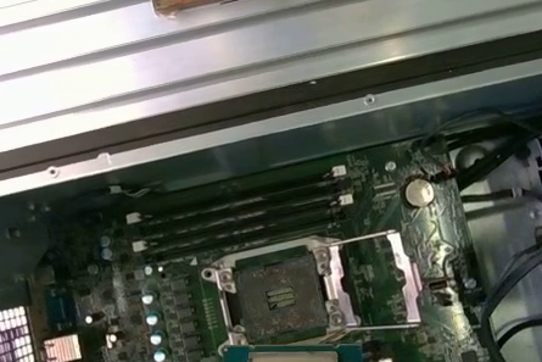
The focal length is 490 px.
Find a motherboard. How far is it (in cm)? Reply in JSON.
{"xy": [339, 250], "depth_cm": 34.0}
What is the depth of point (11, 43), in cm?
38.5
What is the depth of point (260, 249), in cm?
34.7
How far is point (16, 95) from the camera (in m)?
0.381
